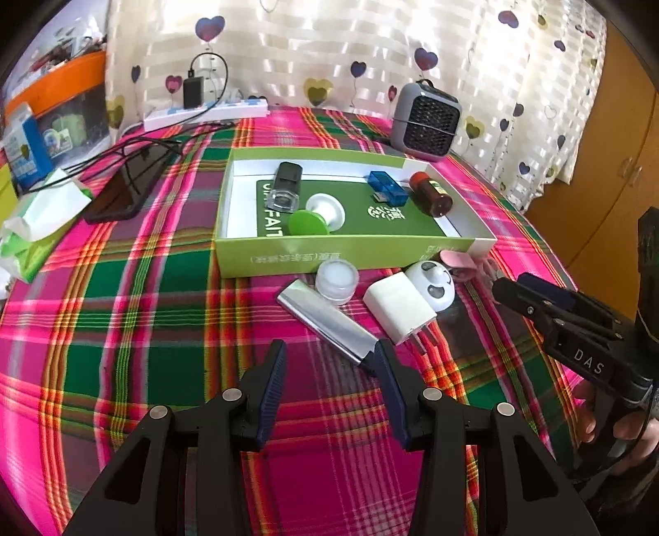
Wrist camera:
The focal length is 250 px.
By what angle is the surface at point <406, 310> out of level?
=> 1°.
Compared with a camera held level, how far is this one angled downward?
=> 47°.
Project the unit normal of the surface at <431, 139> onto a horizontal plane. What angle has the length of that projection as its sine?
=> 80°.
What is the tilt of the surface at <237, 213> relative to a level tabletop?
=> 2°.
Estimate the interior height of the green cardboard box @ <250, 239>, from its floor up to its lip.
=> 3.3 centimeters.
